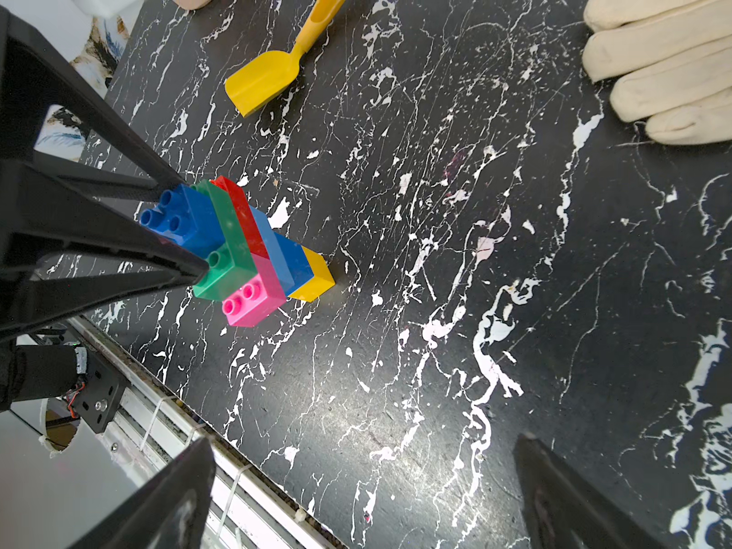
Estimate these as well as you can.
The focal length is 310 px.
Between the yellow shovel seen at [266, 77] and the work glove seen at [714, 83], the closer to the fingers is the work glove.
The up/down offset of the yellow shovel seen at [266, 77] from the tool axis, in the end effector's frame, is 12.5 cm up.
